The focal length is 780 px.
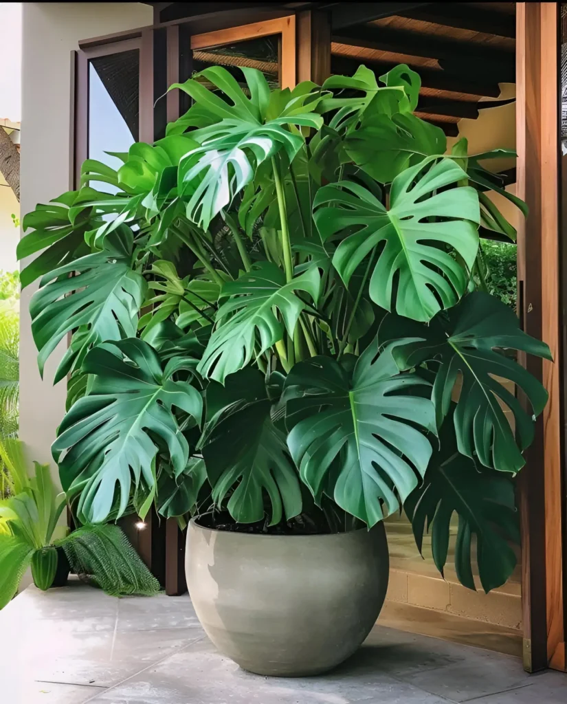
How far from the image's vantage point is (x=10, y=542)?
118 inches

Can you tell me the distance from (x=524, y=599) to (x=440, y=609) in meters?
0.51

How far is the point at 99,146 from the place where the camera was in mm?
3258

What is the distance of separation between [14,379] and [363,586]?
2413mm

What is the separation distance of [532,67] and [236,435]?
1.38 m

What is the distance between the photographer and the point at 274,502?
1.94m

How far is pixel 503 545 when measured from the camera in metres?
1.95

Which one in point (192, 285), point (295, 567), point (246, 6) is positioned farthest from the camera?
point (246, 6)

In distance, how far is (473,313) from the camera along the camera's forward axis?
1.86 metres

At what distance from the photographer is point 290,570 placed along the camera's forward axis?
1.96 m

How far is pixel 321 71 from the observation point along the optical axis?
291 centimetres

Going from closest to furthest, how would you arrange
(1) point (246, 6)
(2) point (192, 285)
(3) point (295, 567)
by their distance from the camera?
1. (3) point (295, 567)
2. (2) point (192, 285)
3. (1) point (246, 6)

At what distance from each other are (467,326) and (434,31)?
1.47 meters

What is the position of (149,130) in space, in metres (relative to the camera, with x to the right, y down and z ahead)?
(-0.54, -0.89, 3.11)

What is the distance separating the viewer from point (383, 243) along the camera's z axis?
6.73 ft

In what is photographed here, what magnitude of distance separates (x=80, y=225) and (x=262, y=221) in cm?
71

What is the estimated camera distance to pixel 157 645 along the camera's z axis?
2.42 meters

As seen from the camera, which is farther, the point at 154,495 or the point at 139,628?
the point at 139,628

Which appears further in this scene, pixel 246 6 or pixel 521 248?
pixel 246 6

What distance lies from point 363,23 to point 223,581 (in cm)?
207

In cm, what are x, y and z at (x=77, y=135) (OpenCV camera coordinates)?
(-87, -91, 327)

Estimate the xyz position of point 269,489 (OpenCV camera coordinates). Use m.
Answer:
(-0.03, 0.34, 1.92)

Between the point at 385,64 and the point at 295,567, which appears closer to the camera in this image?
the point at 295,567
